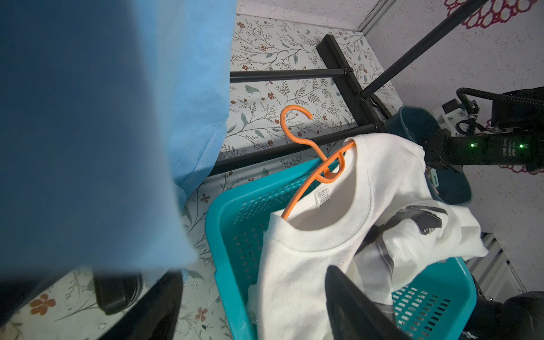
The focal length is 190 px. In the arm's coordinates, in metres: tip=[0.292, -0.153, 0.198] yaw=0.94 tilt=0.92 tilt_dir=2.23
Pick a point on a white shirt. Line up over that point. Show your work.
White shirt: pixel (309, 265)
Going straight down, the gripper lands at: (225, 266)
Error right in the picture ~ 0.084 m
Error up in the picture ~ 0.000 m
Picture right, in the arm's axes = (cos(yaw), sin(yaw)) = (cos(0.94), sin(0.94)) = (0.590, 0.808)
Picture up, in the arm's axes = (-sin(yaw), cos(yaw)) = (-0.808, 0.590)
Move = error right * picture right + error up * picture up = 0.084 * (0.590, 0.808) + 0.000 * (-0.808, 0.590) = (0.050, 0.068) m
Target = tip + move = (0.292, -0.153) + (0.050, 0.068) = (0.342, -0.085) m
Distance to move = sqrt(0.050**2 + 0.068**2) = 0.084 m
Lined up before moving (within 0.02 m)? 0.084 >= 0.02, so no
